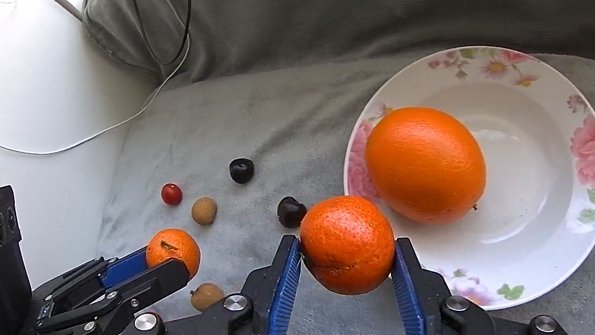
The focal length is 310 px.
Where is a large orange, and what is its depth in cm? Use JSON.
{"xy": [424, 160], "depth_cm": 15.7}
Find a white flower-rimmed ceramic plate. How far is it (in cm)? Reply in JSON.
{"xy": [539, 218], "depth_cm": 16.5}
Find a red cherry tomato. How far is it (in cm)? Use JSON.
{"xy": [171, 193], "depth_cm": 30.6}
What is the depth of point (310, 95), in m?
0.285
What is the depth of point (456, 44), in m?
0.251
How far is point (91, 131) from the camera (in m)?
0.372
